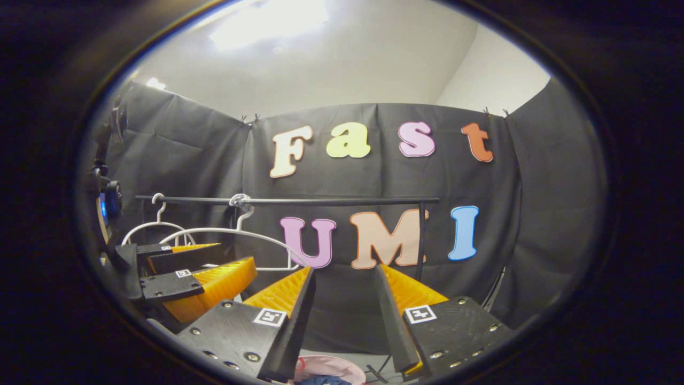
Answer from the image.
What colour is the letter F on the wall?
Cream or off-white.
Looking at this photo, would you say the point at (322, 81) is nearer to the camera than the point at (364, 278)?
no
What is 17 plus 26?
17 plus 26 is 43.
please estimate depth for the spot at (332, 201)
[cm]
40.1cm
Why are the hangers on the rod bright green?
The hangers on the rod are actually white, not bright green.
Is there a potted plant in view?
No, there is no potted plant in view.
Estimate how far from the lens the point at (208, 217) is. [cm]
70.6cm
